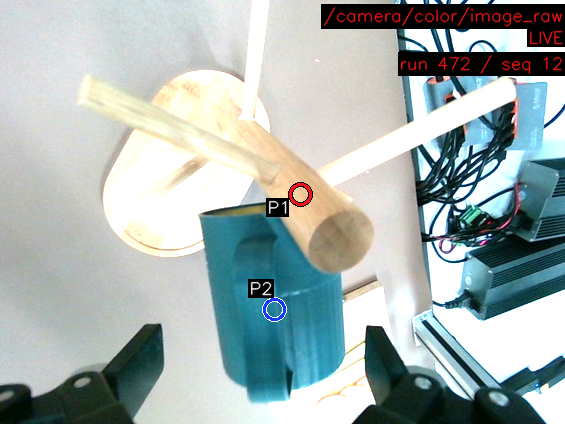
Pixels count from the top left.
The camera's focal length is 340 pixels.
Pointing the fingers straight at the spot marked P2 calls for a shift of 1 cm to the right and 2 cm up.
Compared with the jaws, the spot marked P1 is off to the right.
